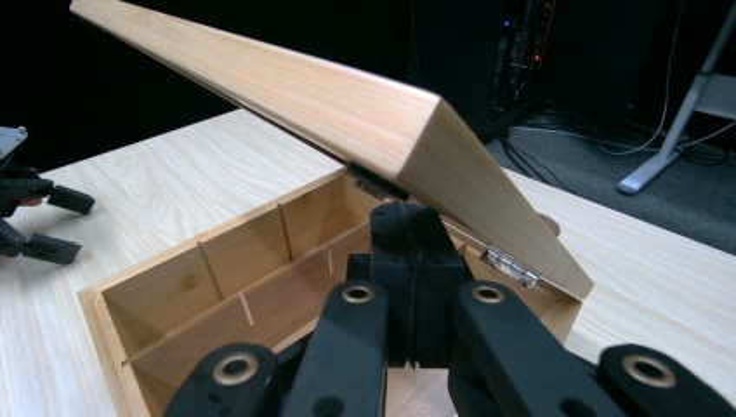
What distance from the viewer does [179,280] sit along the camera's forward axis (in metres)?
0.284

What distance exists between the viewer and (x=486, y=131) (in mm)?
1862

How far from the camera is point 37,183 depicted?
40.6cm

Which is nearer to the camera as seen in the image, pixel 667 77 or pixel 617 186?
pixel 617 186

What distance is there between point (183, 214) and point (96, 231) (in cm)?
9.3

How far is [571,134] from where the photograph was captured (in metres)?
1.987

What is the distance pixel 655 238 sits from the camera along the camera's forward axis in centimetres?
37.8

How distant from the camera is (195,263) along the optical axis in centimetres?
28.7

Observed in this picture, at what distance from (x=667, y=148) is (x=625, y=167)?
179 millimetres

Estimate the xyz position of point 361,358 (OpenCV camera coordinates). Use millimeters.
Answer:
(-1, 22, 56)

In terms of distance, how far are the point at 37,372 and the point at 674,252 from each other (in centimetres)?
56.1

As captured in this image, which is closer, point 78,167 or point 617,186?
point 78,167

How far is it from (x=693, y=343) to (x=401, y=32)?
1.655 meters

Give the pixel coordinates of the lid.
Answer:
(304,96)

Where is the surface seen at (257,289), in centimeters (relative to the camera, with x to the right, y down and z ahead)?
(-7.1, 5.2, 24.6)

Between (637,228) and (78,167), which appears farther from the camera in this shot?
(78,167)

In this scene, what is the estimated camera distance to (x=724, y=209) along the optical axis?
143.7 centimetres

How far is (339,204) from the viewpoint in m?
0.367
